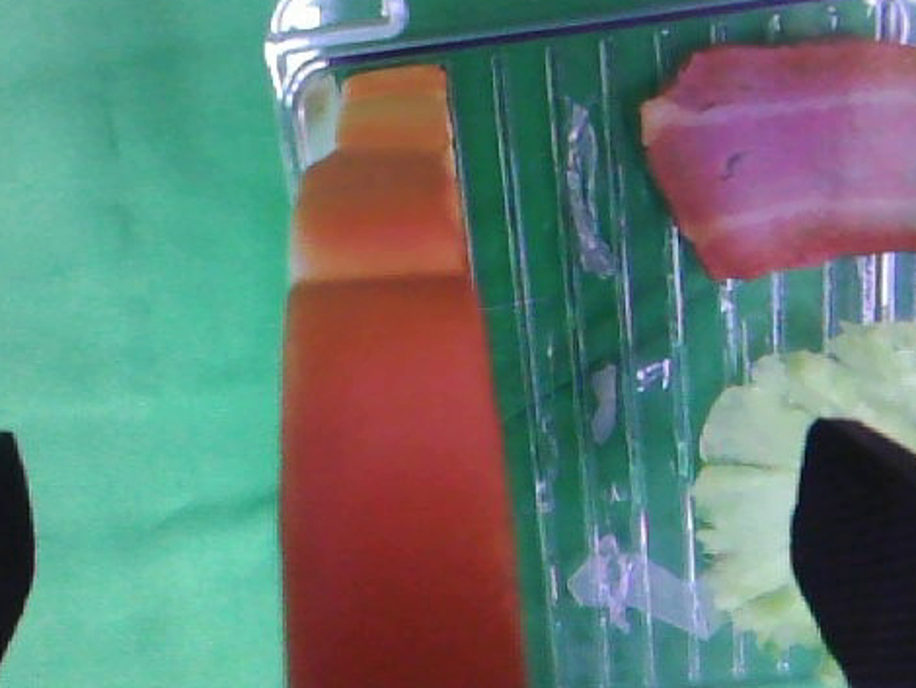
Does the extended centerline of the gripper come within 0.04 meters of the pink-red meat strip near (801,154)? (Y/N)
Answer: N
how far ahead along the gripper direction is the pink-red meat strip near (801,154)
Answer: The gripper's remaining advance to be level with the pink-red meat strip near (801,154) is 3.5 inches.
